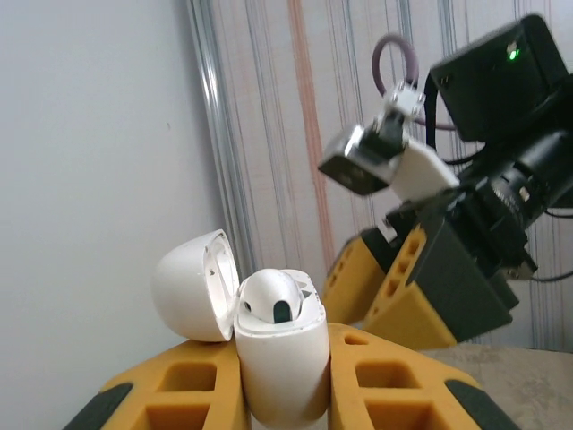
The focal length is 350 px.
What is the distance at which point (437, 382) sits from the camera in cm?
6.1

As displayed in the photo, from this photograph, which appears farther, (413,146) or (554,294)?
(554,294)

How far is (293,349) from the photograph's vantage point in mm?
67

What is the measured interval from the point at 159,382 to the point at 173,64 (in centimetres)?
93.4

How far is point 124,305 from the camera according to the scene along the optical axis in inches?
28.26

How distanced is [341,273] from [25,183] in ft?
1.892

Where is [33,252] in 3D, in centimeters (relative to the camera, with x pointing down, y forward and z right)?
(6.6, 57.5, -41.5)

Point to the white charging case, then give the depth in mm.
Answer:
(282, 358), 67 mm

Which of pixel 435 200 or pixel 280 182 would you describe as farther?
pixel 280 182

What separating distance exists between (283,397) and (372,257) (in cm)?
18.7

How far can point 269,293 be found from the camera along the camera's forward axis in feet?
0.239

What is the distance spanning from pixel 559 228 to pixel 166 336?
2.735 ft

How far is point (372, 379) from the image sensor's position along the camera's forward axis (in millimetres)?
71

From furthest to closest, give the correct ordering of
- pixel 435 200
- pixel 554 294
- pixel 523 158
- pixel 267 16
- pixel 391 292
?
pixel 267 16 > pixel 554 294 > pixel 523 158 > pixel 435 200 > pixel 391 292

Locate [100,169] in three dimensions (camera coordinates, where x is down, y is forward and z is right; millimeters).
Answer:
(-85, 685, -360)

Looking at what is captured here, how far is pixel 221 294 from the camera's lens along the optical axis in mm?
77

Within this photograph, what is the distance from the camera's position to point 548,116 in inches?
9.01

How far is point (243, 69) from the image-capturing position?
86.0 cm
